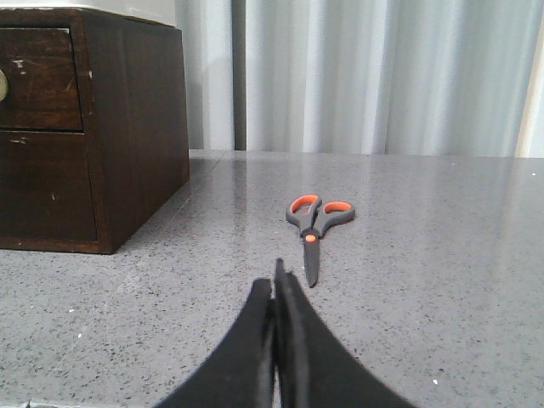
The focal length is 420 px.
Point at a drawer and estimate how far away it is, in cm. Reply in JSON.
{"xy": [36, 59], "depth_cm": 32.7}
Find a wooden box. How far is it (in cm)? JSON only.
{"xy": [95, 156], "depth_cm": 35.3}
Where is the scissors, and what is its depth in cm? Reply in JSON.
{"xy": [318, 218], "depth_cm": 45.9}
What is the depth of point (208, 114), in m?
0.80
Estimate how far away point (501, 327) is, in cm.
29.2
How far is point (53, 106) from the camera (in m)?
0.34
